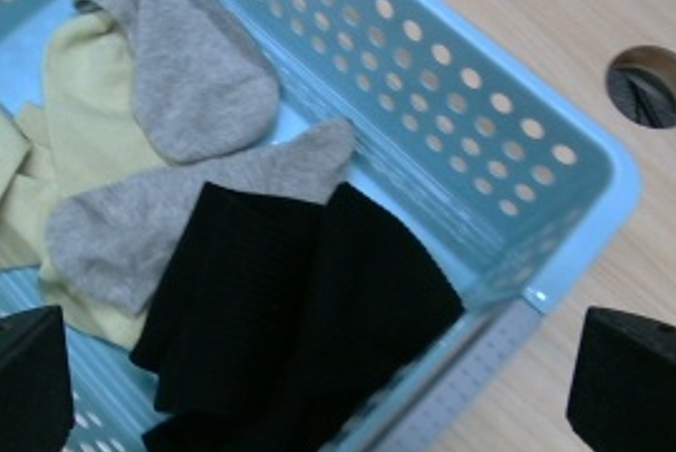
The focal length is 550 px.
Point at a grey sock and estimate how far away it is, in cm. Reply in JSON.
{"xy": [208, 84], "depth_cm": 27.5}
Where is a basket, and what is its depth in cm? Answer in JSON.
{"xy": [498, 172], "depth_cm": 23.3}
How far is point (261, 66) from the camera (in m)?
0.280
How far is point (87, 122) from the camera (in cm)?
27.2
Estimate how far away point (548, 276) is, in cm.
17.5
